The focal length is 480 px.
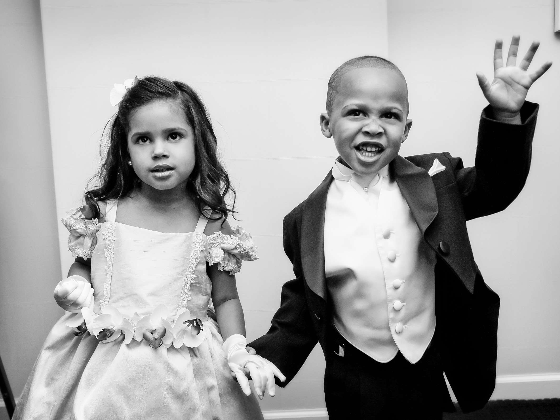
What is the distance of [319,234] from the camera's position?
42.9 inches

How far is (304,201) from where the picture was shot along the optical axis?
117 centimetres

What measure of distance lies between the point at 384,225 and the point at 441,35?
3.69 ft

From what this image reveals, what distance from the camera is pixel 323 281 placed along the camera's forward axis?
41.5 inches

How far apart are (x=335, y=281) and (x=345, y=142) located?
313mm

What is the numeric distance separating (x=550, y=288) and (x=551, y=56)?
0.93 meters

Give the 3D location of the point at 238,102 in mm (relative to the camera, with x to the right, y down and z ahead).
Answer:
(-152, -394, 1764)

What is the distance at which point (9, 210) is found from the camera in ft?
6.40

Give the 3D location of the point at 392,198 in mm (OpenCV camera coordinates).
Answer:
(255, -26, 1080)

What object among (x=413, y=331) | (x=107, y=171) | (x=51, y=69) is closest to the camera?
(x=413, y=331)

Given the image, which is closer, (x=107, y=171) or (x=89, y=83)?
(x=107, y=171)

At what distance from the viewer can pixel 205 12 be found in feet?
5.64

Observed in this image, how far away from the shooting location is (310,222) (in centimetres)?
112

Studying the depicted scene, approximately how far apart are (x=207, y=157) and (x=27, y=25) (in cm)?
113

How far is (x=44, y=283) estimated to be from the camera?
1968 millimetres

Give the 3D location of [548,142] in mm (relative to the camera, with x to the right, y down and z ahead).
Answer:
(1069, -270, 1895)

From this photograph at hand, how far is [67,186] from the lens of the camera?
5.85 ft

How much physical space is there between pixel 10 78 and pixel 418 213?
1.67 meters

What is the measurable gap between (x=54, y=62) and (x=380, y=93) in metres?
1.27

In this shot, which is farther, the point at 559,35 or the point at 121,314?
the point at 559,35

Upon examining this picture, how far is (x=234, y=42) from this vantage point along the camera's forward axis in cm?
173

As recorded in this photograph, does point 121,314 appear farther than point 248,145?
No

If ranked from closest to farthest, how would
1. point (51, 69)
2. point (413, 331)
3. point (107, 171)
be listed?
point (413, 331) < point (107, 171) < point (51, 69)
